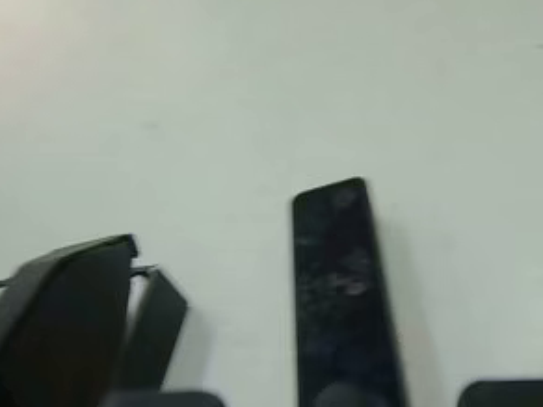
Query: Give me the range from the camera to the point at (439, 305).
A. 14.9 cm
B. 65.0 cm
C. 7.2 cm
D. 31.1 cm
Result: A.
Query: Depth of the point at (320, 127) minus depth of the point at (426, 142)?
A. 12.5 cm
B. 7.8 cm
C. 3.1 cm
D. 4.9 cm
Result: C.
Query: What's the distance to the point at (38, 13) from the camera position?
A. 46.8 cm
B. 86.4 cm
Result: A.
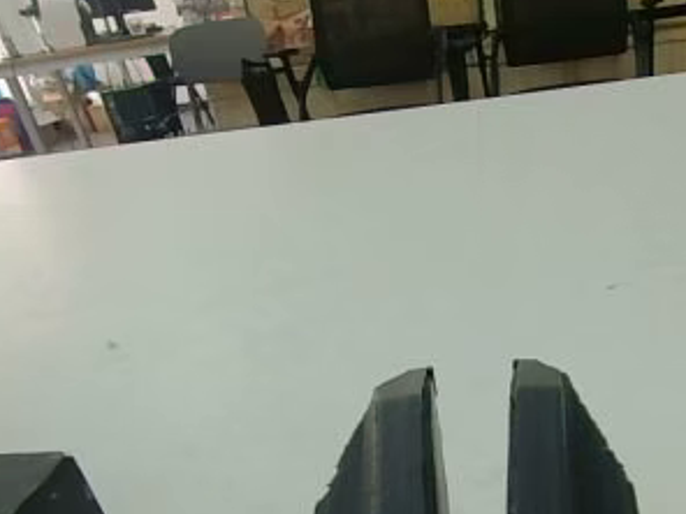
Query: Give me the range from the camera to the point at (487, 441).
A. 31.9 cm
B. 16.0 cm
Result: B.
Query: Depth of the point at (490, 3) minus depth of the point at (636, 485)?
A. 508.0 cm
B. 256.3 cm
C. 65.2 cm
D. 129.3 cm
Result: B.
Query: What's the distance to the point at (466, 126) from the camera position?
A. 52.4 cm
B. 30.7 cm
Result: A.
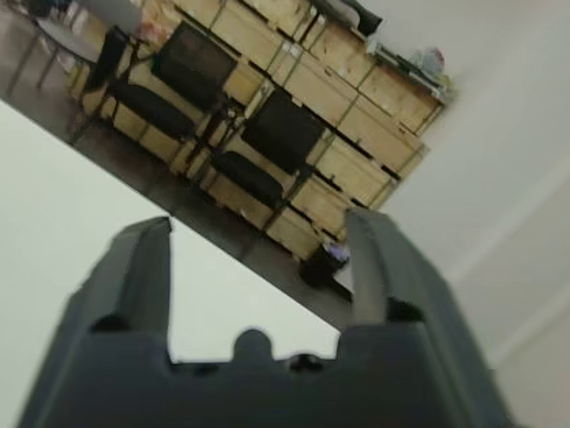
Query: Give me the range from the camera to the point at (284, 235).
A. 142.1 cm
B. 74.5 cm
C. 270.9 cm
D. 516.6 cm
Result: C.
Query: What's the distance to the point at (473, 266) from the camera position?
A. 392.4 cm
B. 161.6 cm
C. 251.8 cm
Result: C.
